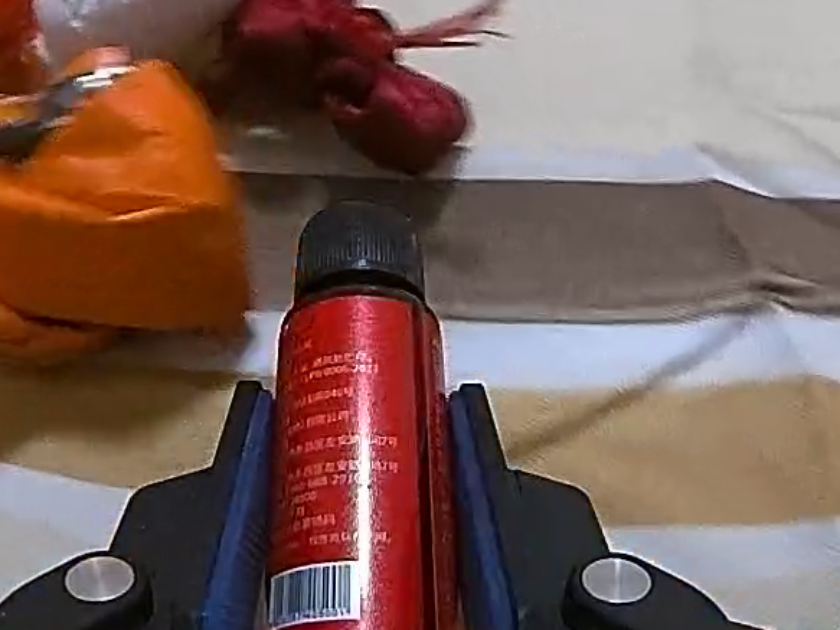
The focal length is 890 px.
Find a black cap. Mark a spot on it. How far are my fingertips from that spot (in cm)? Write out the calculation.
Where the fingertips would meet: pixel (370, 438), depth ≈ 12.9 cm
Black cap: pixel (347, 242), depth ≈ 13.0 cm
Forward = object depth - fingertip depth = 13.0 - 12.9 = 0.1 cm
Right of the fingertips ≈ -0.3 cm
Down from the fingertips ≈ -2.9 cm
Straight-line distance = sqrt(forward^2 + right^2 + down^2) = sqrt(0.1^2 + (-0.3)^2 + (-2.9)^2) = 2.9 cm
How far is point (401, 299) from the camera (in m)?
0.12
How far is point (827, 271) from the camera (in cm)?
14.1
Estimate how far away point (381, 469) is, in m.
0.10
